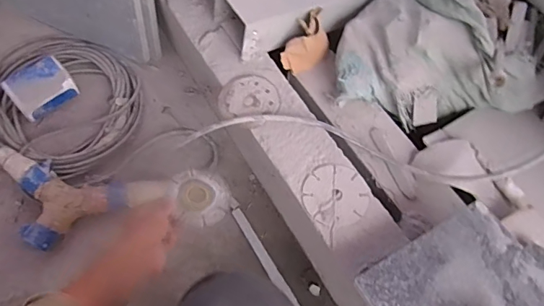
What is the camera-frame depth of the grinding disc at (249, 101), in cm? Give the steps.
Edges: (217, 101), (280, 101)
Real size parallel to the image plane: about 11.1 cm
Size in the image = 280 - 217 = 63 px
Focal length: about 430 px
Depth = focal length * real size / size in the image = 430 * 11.1 / 63 = 75.8 cm
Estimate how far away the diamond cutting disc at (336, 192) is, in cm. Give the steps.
Edges: (300, 195), (371, 195)
Real size parallel to the image plane: about 10.9 cm
Size in the image = 371 - 300 = 71 px
Depth = focal length * real size / size in the image = 430 * 10.9 / 71 = 66.0 cm
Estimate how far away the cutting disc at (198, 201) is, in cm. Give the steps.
Edges: (173, 196), (231, 196)
Real size parallel to the image plane: about 9.1 cm
Size in the image = 231 - 173 = 58 px
Depth = focal length * real size / size in the image = 430 * 9.1 / 58 = 67.5 cm
